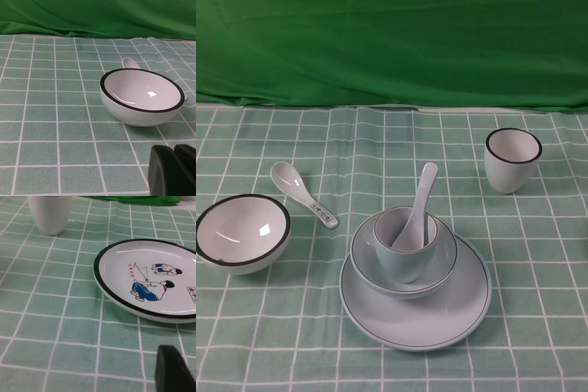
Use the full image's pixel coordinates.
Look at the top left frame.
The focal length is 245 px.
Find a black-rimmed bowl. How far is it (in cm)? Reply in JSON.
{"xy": [140, 96], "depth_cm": 37.8}
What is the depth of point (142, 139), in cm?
33.7
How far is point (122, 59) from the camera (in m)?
0.533
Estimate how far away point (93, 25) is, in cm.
62.7
